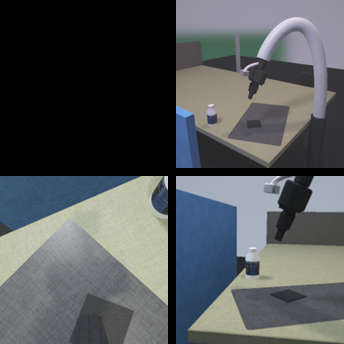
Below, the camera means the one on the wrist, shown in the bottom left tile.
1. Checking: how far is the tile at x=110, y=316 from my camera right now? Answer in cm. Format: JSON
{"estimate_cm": 27.5}
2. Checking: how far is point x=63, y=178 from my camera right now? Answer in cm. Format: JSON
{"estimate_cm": 73.9}
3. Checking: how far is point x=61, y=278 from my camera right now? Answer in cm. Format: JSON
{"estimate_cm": 29.0}
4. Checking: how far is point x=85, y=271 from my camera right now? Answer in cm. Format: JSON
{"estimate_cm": 29.1}
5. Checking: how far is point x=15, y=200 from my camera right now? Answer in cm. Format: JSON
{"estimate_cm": 74.7}
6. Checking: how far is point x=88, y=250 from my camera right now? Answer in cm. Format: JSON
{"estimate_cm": 29.6}
